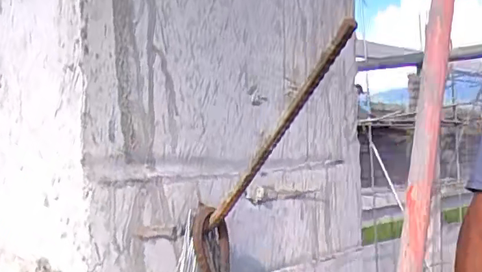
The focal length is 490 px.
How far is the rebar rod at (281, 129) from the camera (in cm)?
37.5
